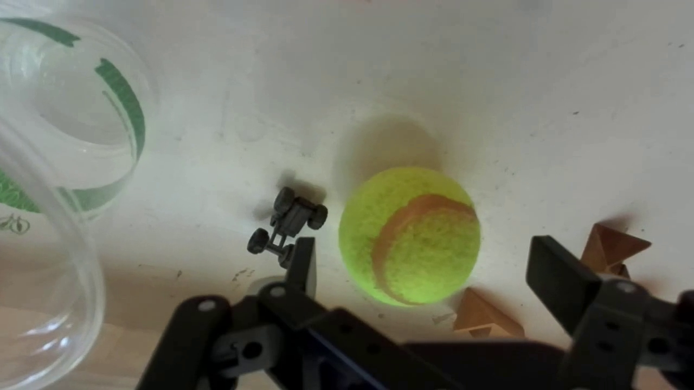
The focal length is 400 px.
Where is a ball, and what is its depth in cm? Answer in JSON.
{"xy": [408, 222], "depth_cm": 15.2}
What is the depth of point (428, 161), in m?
0.197
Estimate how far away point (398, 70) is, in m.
0.171
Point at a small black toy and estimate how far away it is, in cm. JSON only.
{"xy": [297, 213], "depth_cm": 19.2}
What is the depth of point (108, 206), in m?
0.196
